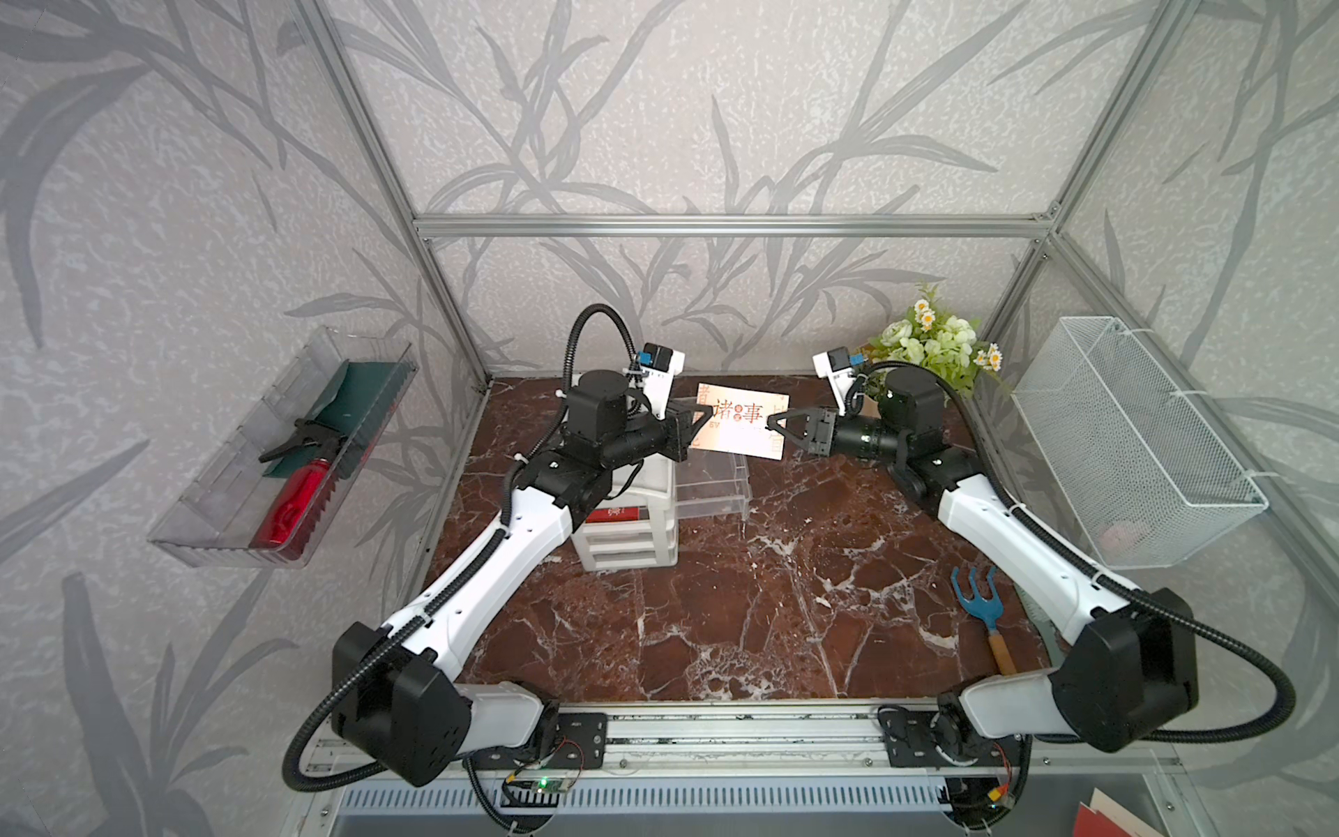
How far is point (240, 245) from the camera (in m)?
0.63
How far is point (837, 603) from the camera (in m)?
0.89
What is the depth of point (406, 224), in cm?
93.3
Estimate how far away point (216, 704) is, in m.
0.60
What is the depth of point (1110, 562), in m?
0.72
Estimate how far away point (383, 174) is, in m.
0.86
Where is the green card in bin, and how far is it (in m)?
(371, 394), 0.698 m
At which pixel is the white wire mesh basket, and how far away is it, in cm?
(1161, 486), 61.9 cm
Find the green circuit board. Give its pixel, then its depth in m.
(544, 784), 0.721 m
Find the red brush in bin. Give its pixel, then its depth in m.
(297, 503), 0.598 m
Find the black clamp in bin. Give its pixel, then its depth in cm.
(308, 434), 67.2 cm
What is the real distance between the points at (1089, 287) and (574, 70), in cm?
90.9
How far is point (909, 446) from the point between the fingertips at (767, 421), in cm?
20.0
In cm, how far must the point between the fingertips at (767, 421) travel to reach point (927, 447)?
21.5
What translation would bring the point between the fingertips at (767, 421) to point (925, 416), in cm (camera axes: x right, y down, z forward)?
16.7, -0.6, -14.1
